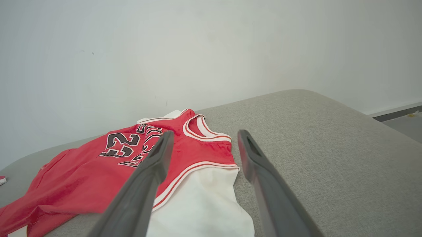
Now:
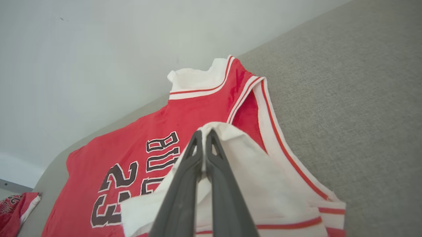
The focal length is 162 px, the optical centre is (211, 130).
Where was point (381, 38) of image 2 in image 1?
[277, 108]
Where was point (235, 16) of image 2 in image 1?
[211, 85]
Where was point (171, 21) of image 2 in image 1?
[169, 77]
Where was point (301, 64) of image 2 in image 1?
[238, 114]
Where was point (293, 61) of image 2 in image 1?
[235, 112]
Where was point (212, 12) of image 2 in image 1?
[197, 79]
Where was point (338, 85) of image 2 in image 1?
[251, 124]
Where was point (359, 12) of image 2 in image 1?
[274, 96]
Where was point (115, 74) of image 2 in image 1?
[113, 100]
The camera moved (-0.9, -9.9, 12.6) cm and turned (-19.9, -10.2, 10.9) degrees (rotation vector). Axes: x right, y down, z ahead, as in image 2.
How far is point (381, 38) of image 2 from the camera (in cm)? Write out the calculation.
Match in image 1: (277, 108)
Lens distortion: too large to triangulate
Depth by eye ~ 18.3 cm
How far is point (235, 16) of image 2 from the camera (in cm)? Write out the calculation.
Match in image 1: (211, 85)
Lens distortion: small
Corrected for the turn = (211, 85) rotated by (19.9, 10.2, -10.9) degrees = (227, 12)
Disparity in x = 227 - 235 = -8 px, too small to triangulate
Depth by eye ~ 38.7 cm
